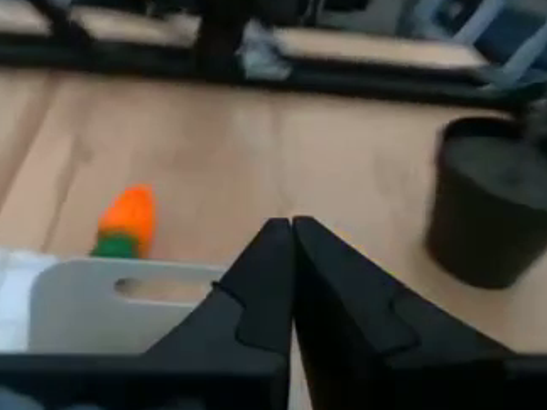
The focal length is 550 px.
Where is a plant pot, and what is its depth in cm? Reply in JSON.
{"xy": [505, 210], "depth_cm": 36.6}
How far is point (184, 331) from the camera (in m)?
0.06
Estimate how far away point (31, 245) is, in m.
0.40
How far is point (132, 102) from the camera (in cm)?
58.7
